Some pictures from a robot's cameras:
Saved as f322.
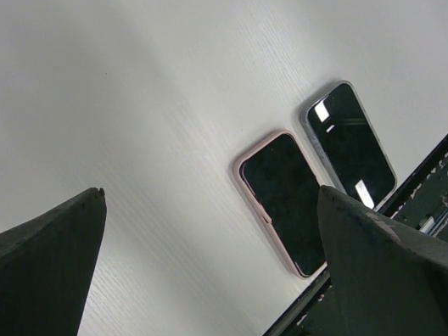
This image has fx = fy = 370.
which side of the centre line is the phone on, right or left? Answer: right
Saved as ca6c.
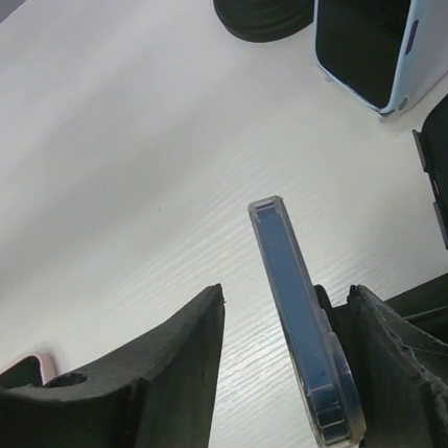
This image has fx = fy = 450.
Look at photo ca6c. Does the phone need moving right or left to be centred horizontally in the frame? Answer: right
